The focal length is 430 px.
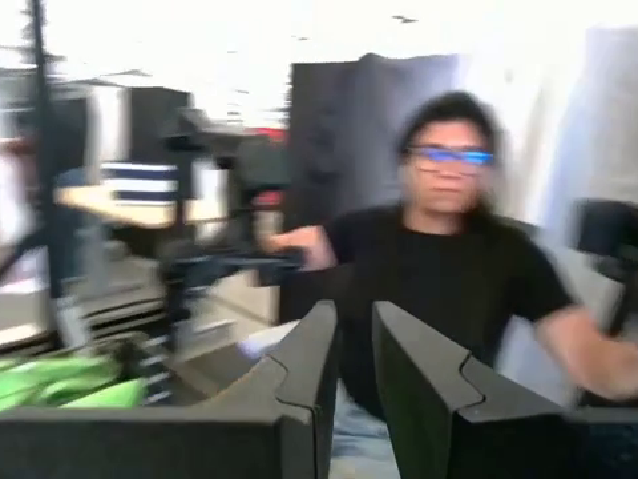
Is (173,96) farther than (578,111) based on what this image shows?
Yes

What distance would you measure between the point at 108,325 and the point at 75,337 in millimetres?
123

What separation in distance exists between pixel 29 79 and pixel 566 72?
159.8 centimetres

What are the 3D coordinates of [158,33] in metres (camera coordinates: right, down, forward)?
(-1.472, -1.886, 3.941)

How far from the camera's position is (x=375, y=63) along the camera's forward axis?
218.6 centimetres

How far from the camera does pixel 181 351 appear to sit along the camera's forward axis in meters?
0.96

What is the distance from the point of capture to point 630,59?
1.38 m

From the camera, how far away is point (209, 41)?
3.88m

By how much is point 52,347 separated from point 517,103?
1.68 meters

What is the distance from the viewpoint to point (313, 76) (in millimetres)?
2454

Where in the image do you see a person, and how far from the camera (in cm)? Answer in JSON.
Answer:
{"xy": [452, 266], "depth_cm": 86.8}

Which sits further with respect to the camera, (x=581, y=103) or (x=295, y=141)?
(x=295, y=141)

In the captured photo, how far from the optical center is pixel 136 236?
3300 millimetres

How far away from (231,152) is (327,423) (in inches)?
22.22

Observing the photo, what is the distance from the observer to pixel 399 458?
8.3cm

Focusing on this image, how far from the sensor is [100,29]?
13.057 feet

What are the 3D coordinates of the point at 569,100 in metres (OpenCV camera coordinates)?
(0.870, -0.482, 1.495)

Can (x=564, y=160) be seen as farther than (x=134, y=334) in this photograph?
Yes
